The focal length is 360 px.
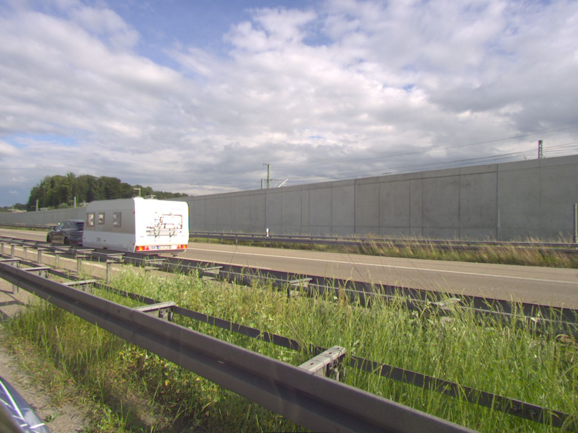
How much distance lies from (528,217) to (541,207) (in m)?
0.82

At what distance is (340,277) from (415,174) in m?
16.8

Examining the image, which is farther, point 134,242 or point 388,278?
point 134,242

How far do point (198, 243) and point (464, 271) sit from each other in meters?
9.01

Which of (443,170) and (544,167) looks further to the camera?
(443,170)

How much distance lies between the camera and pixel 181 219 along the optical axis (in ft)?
36.5

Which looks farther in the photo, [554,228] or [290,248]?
[290,248]

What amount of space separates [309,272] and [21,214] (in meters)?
91.0

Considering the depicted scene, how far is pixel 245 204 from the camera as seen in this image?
121ft

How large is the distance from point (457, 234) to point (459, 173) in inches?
150

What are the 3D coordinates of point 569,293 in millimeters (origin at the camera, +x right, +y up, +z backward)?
(6231, -1659, -7930)

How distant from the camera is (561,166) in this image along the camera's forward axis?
1943 centimetres

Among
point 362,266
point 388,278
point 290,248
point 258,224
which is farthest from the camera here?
point 258,224

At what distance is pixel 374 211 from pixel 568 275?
15.9 metres

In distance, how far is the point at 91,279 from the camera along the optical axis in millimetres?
9711

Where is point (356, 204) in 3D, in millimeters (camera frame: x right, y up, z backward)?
(5232, 932, -28066)

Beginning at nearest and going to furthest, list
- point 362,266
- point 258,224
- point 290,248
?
point 362,266 → point 290,248 → point 258,224

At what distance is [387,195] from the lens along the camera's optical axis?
86.2 feet

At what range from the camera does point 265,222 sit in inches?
1372

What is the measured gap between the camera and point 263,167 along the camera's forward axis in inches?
2508

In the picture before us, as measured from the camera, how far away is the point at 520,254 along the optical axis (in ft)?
50.6

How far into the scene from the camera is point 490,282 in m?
9.74

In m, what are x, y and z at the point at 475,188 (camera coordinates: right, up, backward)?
(11.65, 1.72, -22.33)
